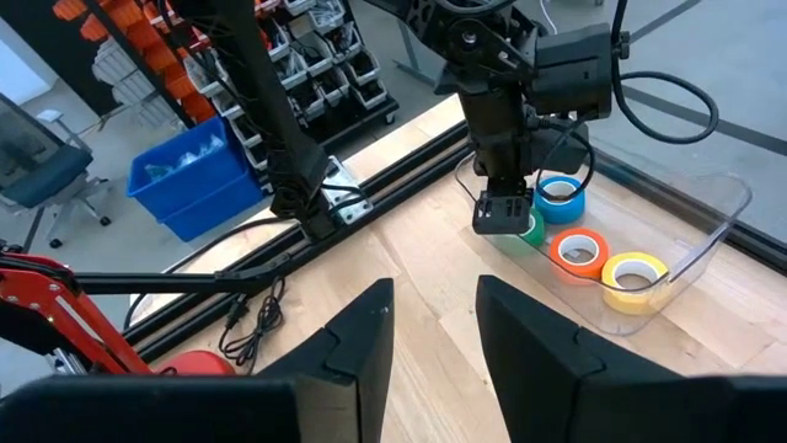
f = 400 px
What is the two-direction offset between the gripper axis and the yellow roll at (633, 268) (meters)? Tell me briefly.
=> You'd move 0.241 meters to the right and 0.135 meters down.
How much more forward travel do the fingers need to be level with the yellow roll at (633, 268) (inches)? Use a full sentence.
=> In the pointing direction, the distance still to close between the jaws and the yellow roll at (633, 268) is 11.0 inches.
